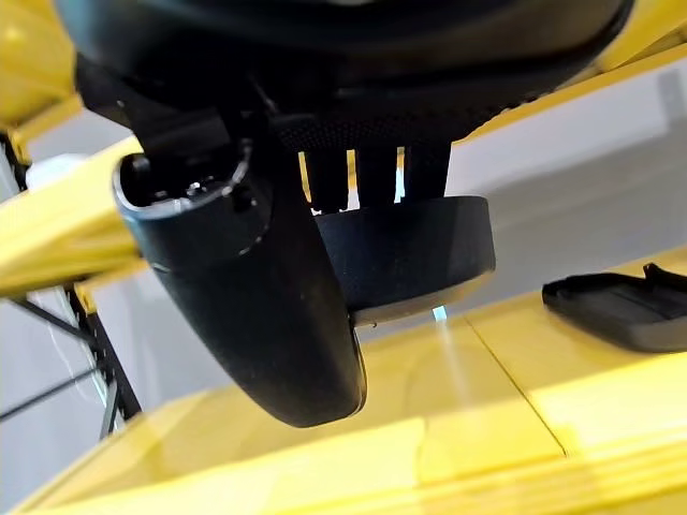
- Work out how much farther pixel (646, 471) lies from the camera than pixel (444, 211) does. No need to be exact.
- 0.11m
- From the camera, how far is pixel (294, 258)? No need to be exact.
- 0.06m
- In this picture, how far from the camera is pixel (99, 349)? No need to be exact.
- 0.88m
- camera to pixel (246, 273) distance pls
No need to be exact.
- 0.06m
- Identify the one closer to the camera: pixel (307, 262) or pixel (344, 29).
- Pixel (344, 29)
